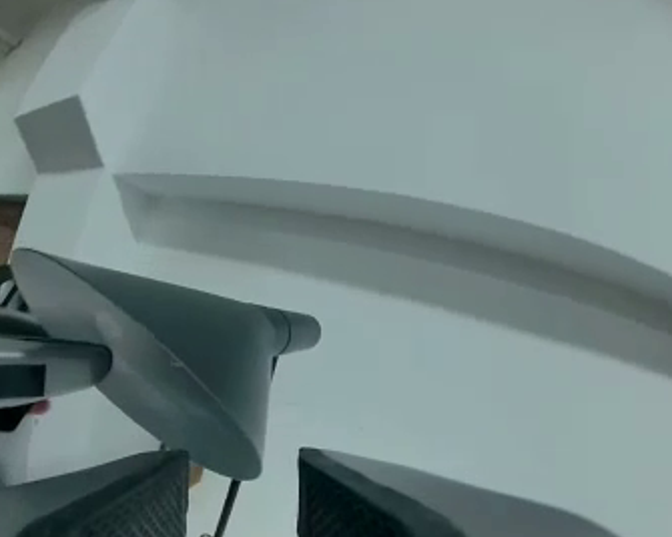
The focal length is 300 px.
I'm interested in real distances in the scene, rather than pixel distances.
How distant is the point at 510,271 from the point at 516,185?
200mm

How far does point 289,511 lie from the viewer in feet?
1.821

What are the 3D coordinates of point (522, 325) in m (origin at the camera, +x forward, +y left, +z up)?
(0.628, -0.402, -0.111)

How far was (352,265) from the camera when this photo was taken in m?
0.700

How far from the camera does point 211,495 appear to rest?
546 millimetres

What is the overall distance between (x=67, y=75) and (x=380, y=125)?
32.90 inches

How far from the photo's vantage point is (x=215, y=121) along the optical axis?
65.4 centimetres

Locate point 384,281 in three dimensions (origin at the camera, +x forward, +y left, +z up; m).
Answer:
(0.683, -0.106, -0.028)

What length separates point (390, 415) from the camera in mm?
605

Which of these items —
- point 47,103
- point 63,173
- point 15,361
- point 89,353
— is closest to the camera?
point 15,361

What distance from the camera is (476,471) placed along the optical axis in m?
0.554

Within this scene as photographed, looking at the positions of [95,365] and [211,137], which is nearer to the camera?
[95,365]

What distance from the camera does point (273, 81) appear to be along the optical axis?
66.3 cm

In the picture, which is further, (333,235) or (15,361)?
(333,235)

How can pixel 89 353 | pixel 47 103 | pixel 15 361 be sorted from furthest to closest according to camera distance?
1. pixel 47 103
2. pixel 89 353
3. pixel 15 361

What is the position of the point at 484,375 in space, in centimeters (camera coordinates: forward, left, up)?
(60.9, -31.6, -21.2)

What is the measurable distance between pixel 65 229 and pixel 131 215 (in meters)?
0.196

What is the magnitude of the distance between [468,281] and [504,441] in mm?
342

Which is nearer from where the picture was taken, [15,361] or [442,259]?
[15,361]

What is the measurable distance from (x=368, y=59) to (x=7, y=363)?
0.804 metres

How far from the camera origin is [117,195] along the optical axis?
0.689m

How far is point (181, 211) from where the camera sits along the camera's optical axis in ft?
2.602

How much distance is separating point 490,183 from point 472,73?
27.4 centimetres
